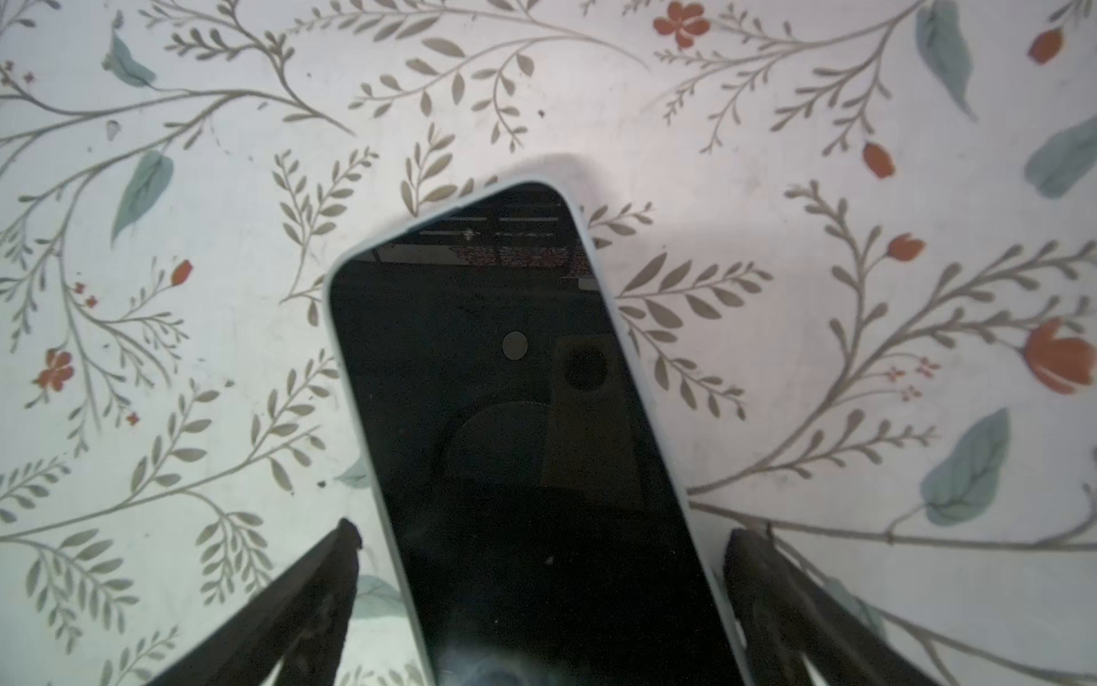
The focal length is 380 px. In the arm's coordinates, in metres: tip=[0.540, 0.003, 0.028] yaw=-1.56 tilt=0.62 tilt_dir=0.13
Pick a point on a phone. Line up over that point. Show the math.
Phone: pixel (557, 584)
Spot straight below the gripper: (548, 546)
Error right in the image: about 0.002 m
Error up in the image: about -0.009 m
Image right, in the arm's axes = (cos(yaw), sin(yaw)) = (cos(-1.56), sin(-1.56)) = (0.011, -1.000)
Image up, in the arm's axes = (-sin(yaw), cos(yaw)) = (1.000, 0.011)
Move = error right * image right + error up * image up = 0.002 * (0.011, -1.000) + (-0.009) * (1.000, 0.011) = (-0.009, -0.002) m
Goal = tip + move = (0.540, 0.003) + (-0.009, -0.002) = (0.531, 0.001) m
Length of the move = sqrt((-0.009)^2 + (-0.002)^2) = 0.009 m
Lined up already (within 0.02 m)? 0.009 < 0.02, so yes
